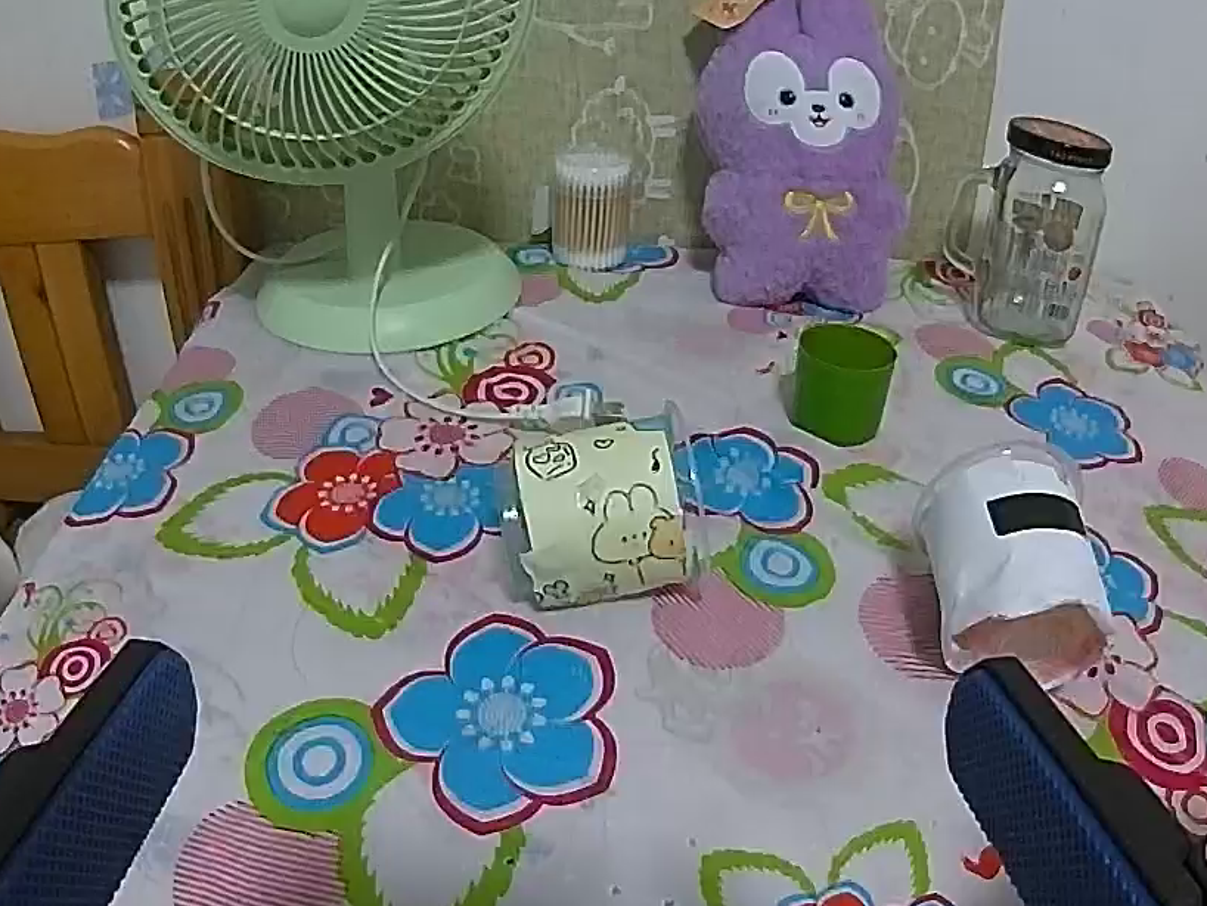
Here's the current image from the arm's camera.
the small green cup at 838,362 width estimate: 5.0 cm
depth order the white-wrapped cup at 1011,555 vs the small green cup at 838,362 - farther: The small green cup
